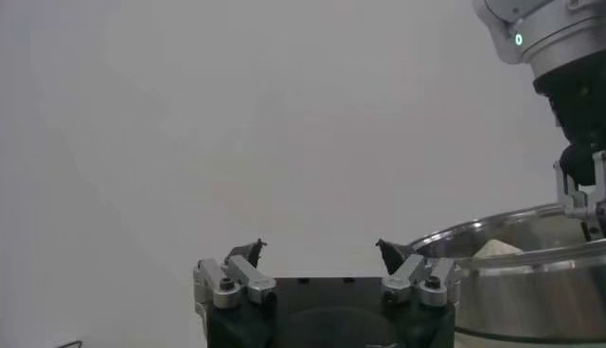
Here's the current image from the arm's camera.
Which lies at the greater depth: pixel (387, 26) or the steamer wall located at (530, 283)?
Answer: Pixel (387, 26)
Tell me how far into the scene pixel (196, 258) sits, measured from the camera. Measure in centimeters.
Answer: 62.6 centimeters
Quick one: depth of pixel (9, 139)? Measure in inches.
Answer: 24.1 inches
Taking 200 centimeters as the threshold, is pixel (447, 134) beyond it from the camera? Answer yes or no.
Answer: No
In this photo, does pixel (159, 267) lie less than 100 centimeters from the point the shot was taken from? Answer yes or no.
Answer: Yes
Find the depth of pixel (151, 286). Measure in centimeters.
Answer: 61.8 centimeters
